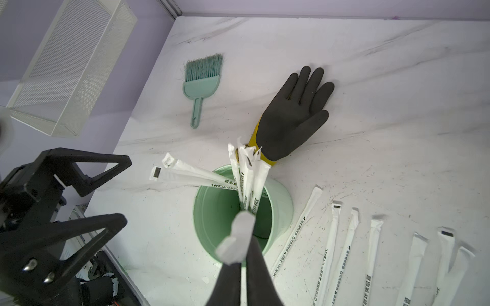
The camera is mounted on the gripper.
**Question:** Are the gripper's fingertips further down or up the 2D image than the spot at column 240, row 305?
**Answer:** up

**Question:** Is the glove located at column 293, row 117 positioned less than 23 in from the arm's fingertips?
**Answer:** yes

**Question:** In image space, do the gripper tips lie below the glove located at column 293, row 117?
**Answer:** yes

